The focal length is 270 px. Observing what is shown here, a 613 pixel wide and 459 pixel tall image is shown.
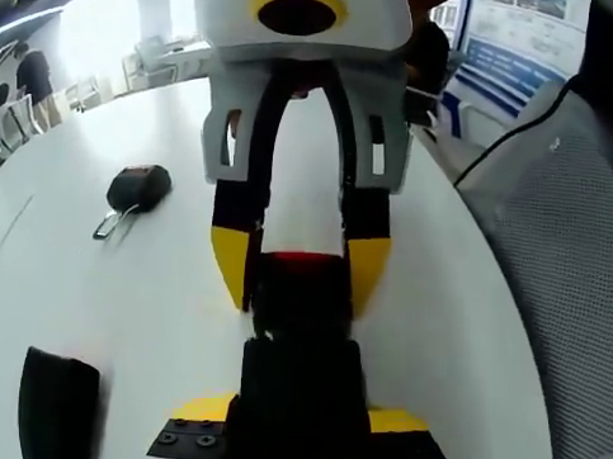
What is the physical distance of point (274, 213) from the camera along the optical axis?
0.201m

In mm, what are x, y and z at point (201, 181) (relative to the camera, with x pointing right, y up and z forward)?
(-94, 46, 230)

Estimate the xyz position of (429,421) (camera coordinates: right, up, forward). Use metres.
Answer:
(0.065, -0.093, 0.100)

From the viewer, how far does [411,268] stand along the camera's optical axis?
0.563 feet

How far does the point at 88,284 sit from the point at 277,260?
14.4cm

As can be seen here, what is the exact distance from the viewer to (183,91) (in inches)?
19.19

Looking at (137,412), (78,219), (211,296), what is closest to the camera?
(137,412)

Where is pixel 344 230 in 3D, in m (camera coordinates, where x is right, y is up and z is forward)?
(0.018, 0.000, 0.127)

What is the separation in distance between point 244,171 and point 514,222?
217mm

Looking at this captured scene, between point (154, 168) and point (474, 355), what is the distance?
0.921 feet

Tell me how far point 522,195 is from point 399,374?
0.607 ft

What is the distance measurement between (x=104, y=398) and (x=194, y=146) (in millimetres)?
266

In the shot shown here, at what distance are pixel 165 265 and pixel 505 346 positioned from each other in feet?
0.774

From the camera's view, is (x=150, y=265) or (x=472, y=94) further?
(x=472, y=94)

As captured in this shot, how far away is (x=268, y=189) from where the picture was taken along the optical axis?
133mm

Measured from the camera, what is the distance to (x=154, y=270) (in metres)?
0.158

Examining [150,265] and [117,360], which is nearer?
[117,360]

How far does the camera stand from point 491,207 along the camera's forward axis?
0.696 ft

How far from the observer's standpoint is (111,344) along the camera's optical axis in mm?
117

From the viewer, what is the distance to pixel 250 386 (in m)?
0.091

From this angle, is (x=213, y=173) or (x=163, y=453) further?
(x=213, y=173)

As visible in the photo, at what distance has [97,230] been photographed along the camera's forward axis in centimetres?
17.5

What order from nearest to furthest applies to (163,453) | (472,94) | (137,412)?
(163,453) < (137,412) < (472,94)
